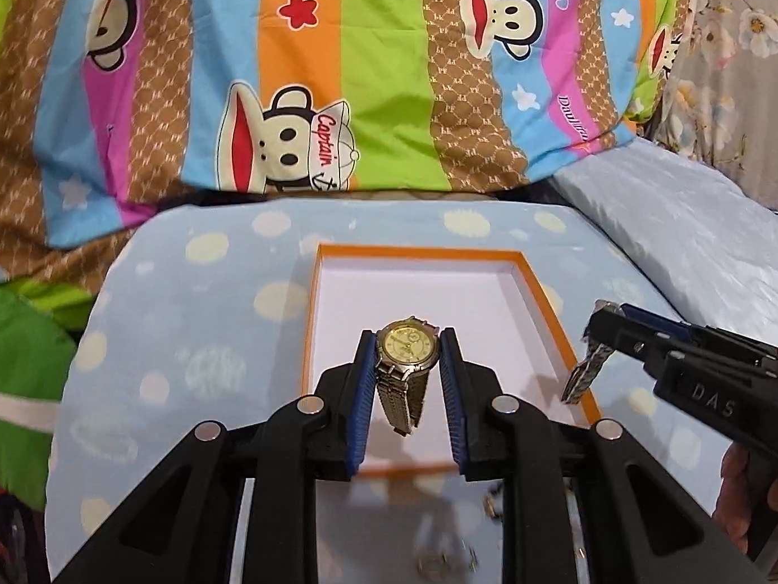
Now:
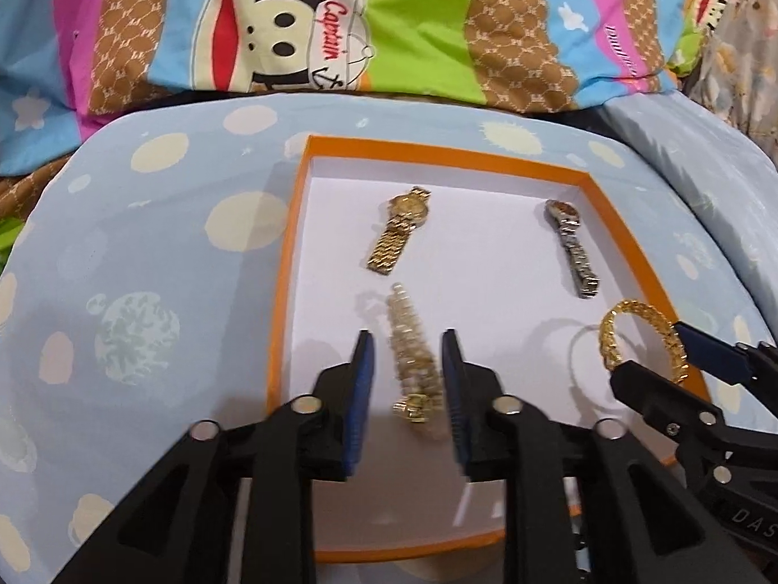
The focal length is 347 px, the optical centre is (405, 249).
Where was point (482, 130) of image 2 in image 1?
[442, 220]
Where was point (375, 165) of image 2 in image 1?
[362, 261]
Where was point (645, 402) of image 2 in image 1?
moved
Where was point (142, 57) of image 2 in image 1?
[174, 159]
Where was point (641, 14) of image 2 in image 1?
[594, 76]
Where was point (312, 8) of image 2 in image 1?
[308, 121]
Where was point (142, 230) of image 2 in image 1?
[208, 307]
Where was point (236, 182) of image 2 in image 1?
[270, 274]
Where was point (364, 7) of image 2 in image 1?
[348, 118]
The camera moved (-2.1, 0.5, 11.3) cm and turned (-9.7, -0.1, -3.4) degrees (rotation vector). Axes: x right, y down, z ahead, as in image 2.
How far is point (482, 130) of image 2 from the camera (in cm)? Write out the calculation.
Match in image 1: (442, 220)
Lens distortion: too large to triangulate
Depth ≈ 30.8 cm
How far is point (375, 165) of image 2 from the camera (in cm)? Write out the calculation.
Match in image 1: (362, 261)
Lens distortion: small
With the camera's turn undone = (362, 261) rotated by (9.7, 0.1, 3.4) degrees = (363, 199)
Disparity in y = 199 - 165 = 34 px
Pixels from centre = 199 - 249 = -50 px
Depth = (focal length * move down - pixels from centre * move ahead) / disparity = (347 * 0.5 - (-50) * 11.3) / 34 = (173.5 - (-565)) / 34 = 738.5 / 34 = 21.7 cm
